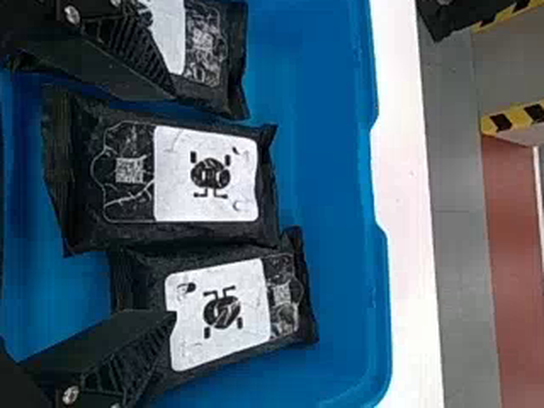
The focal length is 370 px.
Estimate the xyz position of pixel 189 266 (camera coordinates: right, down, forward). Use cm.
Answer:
(-4.9, 3.7, 22.9)

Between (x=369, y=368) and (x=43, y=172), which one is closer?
(x=43, y=172)

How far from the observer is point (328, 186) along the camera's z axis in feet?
0.93

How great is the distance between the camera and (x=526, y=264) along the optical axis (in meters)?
2.31

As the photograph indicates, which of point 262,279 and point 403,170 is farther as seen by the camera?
point 403,170

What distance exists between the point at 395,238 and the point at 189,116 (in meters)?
0.24

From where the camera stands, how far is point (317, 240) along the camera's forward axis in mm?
290

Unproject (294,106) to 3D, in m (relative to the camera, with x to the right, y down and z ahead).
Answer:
(0.020, -0.083, 0.314)

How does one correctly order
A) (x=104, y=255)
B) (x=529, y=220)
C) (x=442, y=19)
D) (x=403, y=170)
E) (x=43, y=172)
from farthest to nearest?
(x=529, y=220), (x=442, y=19), (x=403, y=170), (x=104, y=255), (x=43, y=172)

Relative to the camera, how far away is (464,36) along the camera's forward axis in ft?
6.75

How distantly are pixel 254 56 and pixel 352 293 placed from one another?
0.678 feet

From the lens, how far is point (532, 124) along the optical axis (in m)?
1.89

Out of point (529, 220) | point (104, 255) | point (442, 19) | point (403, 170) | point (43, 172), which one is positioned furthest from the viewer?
point (529, 220)

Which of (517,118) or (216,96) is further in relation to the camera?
(517,118)

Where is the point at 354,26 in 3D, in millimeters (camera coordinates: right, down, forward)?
(64, -136, 276)

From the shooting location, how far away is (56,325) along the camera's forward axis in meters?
0.23

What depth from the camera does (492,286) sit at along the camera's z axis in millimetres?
2005

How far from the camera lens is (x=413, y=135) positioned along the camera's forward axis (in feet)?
1.38

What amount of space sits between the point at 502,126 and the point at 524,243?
0.88 meters

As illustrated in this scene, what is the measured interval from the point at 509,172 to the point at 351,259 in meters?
2.52

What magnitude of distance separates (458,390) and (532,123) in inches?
57.74

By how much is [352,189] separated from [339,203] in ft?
0.05

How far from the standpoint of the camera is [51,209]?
9.18 inches
